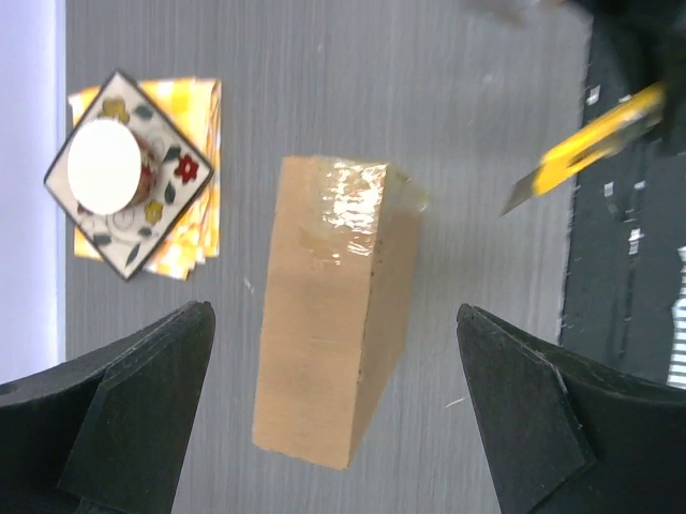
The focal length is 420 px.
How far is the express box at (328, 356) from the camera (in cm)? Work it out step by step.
True span: about 17.8 cm
Edges: (313, 463), (357, 160)
Apparent span = sqrt((357 - 313)^2 + (463 - 160)^2) = 306 px
Depth = focal length * true span / apparent span = 420 * 17.8 / 306 = 24.4 cm
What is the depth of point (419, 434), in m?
0.498
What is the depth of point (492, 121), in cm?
45.3
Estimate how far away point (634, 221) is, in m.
0.417
